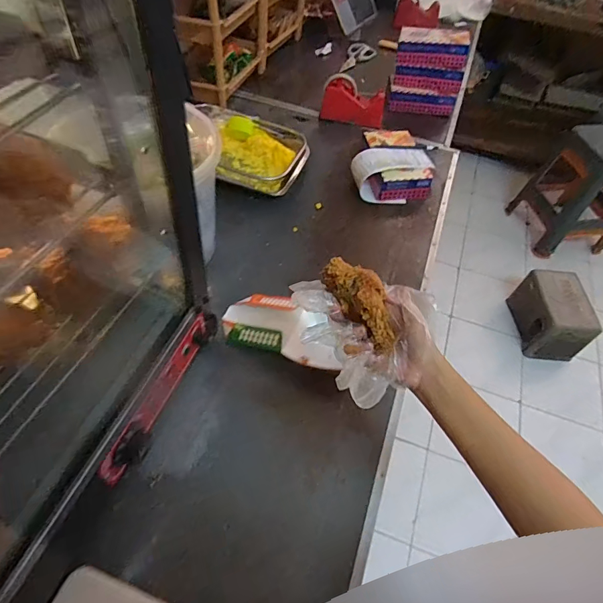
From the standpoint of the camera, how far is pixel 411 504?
120.8cm

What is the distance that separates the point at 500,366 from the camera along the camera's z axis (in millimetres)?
1551

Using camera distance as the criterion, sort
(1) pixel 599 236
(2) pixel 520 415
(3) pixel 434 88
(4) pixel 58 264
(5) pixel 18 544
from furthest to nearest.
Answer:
(1) pixel 599 236
(2) pixel 520 415
(3) pixel 434 88
(4) pixel 58 264
(5) pixel 18 544

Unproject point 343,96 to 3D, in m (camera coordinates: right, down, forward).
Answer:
(0.107, -0.526, 1.047)

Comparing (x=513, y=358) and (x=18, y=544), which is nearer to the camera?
(x=18, y=544)

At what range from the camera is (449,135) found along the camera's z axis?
1080 millimetres

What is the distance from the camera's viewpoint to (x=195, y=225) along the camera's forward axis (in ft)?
1.538

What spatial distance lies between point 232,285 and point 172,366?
22.0cm

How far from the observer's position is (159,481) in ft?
1.756

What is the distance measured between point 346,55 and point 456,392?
51.94 inches

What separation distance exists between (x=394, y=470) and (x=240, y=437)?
813 millimetres

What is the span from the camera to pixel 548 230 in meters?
1.913

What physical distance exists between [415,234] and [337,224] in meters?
0.162

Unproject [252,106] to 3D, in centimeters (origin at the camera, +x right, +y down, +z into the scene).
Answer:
(-13.2, -52.0, 109.4)

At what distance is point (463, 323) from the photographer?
5.377 feet

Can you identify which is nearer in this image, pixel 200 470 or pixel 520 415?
pixel 200 470

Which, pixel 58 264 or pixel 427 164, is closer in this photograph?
pixel 58 264

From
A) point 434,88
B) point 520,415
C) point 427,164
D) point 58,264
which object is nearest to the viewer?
point 58,264

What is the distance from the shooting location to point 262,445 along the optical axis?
0.581 metres

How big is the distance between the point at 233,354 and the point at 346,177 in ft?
1.737

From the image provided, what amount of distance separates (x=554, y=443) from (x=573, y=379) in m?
0.274

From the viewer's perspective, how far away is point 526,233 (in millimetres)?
1991

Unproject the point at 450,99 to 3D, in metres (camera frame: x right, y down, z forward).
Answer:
(0.403, -0.546, 1.106)
